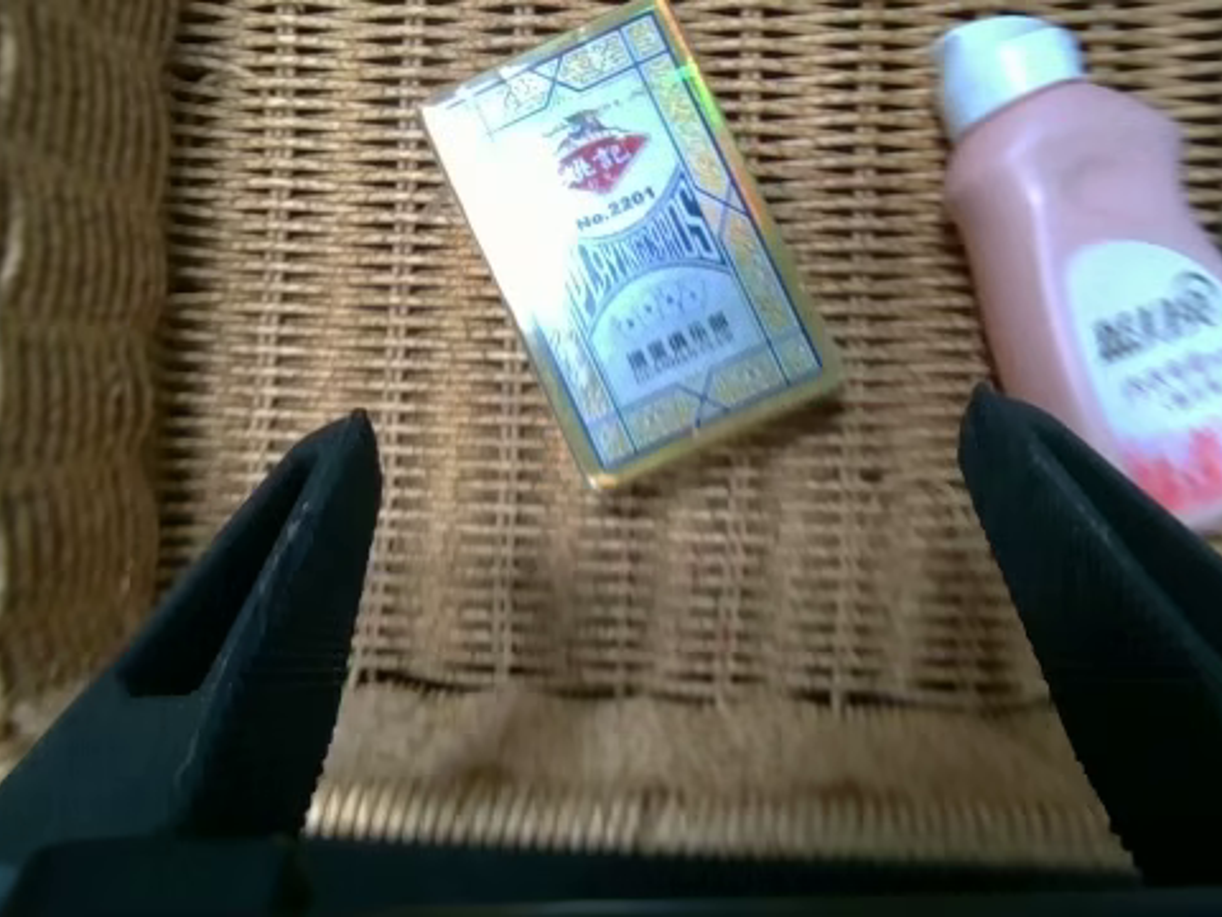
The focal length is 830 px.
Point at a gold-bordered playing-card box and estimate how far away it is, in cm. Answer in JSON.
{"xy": [637, 255], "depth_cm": 18.6}
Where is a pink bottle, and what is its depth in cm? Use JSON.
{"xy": [1123, 327], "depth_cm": 16.5}
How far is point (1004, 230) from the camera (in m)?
0.176
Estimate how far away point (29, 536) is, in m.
0.156
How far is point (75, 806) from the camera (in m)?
0.065
